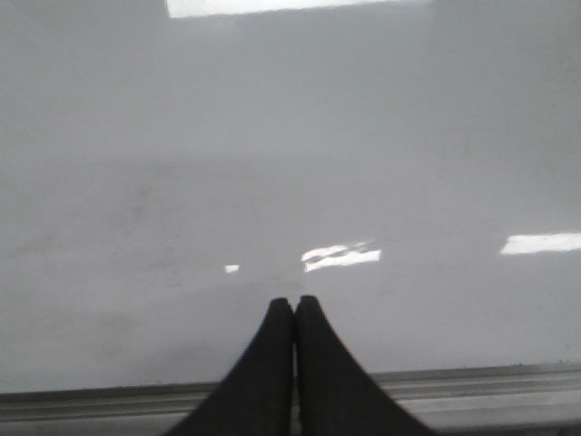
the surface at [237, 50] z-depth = 0.150 m
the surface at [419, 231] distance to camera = 0.154 m
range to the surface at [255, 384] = 0.075 m
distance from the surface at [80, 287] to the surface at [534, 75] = 0.171 m
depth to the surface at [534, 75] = 0.154 m
